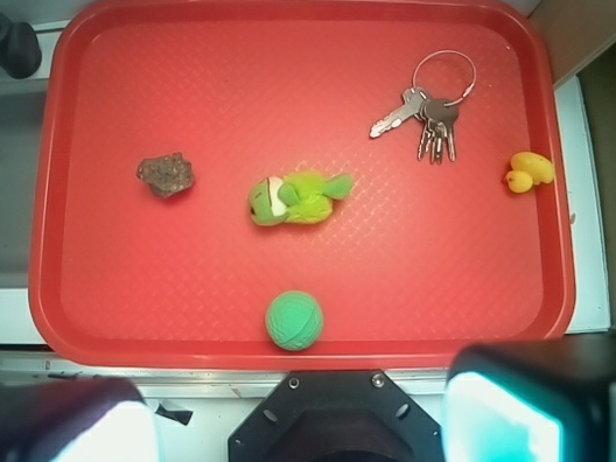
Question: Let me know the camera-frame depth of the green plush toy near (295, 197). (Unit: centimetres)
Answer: 26.4 centimetres

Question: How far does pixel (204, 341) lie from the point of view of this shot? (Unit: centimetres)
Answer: 27.7 centimetres

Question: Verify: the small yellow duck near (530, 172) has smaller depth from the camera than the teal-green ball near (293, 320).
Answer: No

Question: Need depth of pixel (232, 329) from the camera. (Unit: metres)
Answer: 0.279 metres

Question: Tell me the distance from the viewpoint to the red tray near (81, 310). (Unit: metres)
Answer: 0.276 metres

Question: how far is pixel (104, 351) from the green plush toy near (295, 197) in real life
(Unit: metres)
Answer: 0.173 metres

